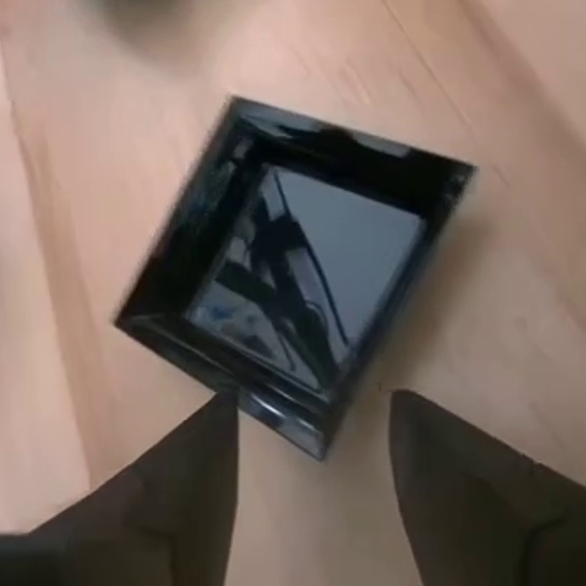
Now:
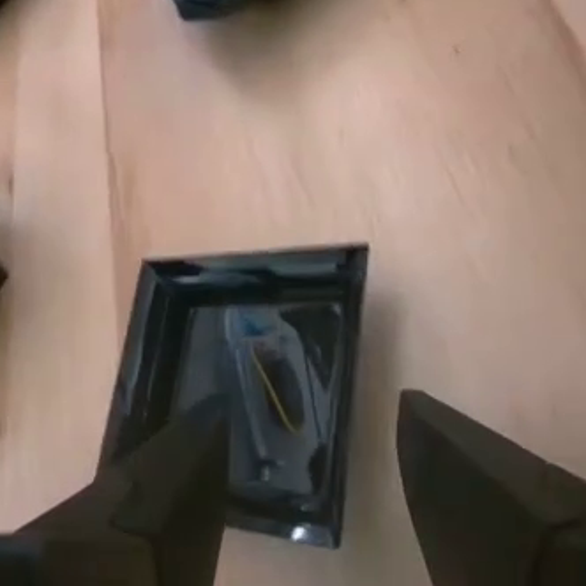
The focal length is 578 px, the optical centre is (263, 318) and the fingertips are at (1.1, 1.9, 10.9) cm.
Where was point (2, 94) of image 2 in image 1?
out of view
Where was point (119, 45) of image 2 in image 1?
[15, 32]
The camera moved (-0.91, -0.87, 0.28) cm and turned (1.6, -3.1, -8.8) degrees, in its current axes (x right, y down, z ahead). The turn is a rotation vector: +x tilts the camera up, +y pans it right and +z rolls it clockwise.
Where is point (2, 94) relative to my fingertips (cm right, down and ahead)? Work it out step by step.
In image 1: out of view, so can't triangulate
Estimated depth ≈ 24.6 cm
Right of the camera = (x - centre x) · depth / focal length = (2 - 263) · 24.6 / 578 = -11.1 cm
Down from the camera = (y - centre y) · depth / focal length = (94 - 318) · 24.6 / 578 = -9.5 cm
From the fingertips = (right, down, depth) - fingertips = (-11.1, -9.5, 24.6) - (1.1, 1.9, 10.9) = (-12.2, -11.4, 13.7) cm
Between the fingers? no
